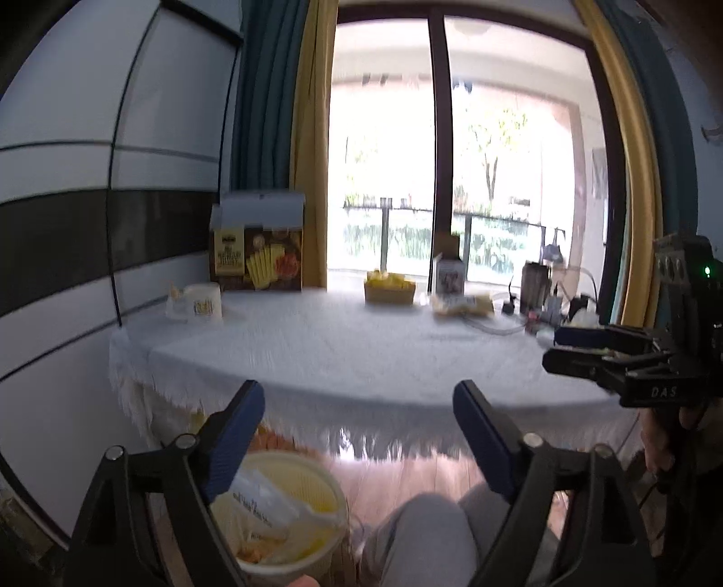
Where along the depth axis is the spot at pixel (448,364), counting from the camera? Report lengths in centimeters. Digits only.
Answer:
48.3
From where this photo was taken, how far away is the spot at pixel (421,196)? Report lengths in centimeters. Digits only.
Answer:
236.2
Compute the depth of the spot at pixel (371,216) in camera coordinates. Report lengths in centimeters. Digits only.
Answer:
254.5
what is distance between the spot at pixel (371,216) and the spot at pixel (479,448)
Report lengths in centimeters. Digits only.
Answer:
262.6
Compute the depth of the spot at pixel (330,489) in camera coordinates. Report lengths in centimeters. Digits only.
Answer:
36.9
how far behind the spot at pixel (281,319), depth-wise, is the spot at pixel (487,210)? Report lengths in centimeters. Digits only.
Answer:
160.5
